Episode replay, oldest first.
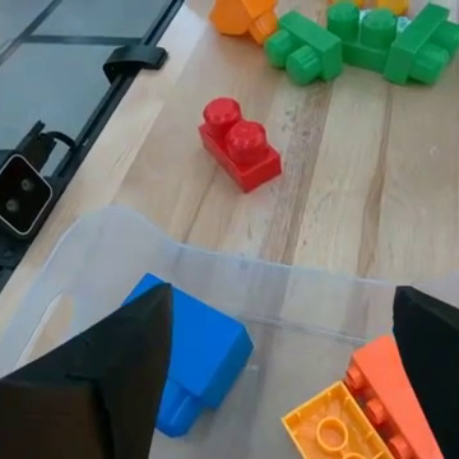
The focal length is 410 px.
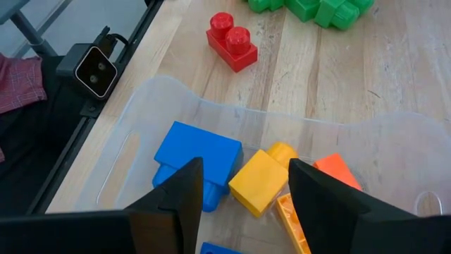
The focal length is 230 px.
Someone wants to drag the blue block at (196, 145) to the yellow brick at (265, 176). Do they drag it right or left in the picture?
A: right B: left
A
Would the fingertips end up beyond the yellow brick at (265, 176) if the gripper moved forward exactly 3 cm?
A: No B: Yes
A
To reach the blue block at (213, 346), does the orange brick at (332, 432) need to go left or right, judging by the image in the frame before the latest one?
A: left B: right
A
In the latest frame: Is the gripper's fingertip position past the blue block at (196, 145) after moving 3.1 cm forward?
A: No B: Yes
A
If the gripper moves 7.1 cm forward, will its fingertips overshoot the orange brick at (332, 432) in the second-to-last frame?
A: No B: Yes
B
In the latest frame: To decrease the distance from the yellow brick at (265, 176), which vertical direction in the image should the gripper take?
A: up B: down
B
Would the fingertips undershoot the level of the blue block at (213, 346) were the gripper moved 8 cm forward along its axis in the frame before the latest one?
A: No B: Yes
A
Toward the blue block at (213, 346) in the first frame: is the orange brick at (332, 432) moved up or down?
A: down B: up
B
